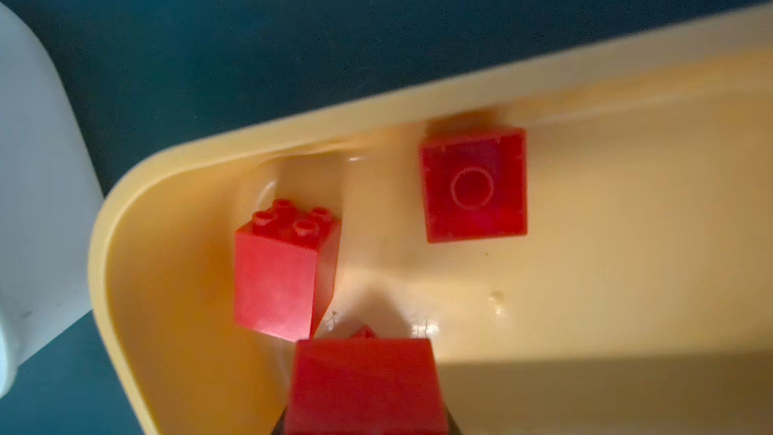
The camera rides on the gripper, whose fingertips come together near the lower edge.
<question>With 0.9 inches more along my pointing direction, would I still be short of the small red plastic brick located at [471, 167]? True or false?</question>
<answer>True.</answer>
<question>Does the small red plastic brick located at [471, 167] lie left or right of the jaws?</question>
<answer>Right.</answer>
